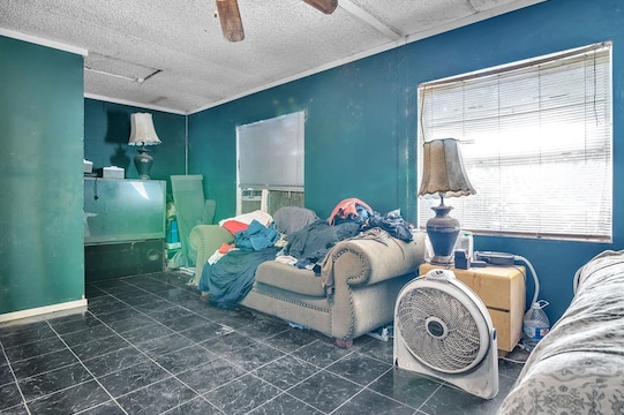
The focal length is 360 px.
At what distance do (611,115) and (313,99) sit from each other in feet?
8.75

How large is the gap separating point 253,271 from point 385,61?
2.23 metres

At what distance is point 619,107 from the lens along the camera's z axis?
81.1 inches

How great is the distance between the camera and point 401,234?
2.61 m

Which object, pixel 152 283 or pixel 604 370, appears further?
pixel 152 283

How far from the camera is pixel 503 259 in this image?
7.68 feet

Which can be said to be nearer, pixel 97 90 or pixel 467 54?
pixel 467 54

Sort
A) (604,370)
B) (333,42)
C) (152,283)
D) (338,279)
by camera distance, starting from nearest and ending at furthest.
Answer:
(604,370), (338,279), (333,42), (152,283)

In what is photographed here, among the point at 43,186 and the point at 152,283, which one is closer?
the point at 43,186

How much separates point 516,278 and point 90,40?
154 inches

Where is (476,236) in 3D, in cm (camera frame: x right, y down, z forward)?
(127, 22, 271)

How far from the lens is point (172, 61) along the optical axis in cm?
378

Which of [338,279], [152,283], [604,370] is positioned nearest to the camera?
[604,370]

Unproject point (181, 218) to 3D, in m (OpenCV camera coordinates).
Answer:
(-1.84, 0.15, 5.28)

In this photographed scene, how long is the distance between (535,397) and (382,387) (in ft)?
4.71

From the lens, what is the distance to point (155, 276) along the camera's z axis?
467 centimetres

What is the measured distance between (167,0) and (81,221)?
7.34 feet

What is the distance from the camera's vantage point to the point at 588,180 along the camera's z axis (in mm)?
2204

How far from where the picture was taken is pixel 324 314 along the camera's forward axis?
2554 mm

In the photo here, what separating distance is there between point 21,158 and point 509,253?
13.3 feet

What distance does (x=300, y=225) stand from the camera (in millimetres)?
3736

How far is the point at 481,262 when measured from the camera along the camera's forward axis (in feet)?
7.83

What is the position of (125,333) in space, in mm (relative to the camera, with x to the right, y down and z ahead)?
(-1366, 925, 2780)
